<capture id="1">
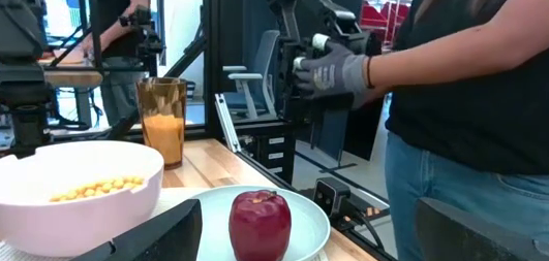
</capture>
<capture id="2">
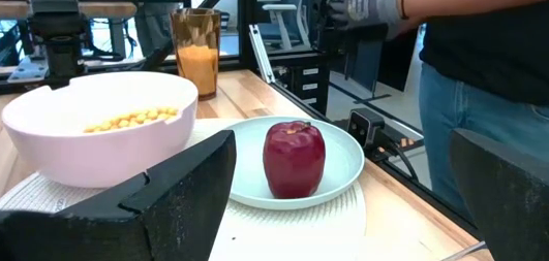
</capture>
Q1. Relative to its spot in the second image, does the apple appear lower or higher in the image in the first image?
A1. Lower

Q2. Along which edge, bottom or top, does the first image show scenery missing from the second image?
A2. Top

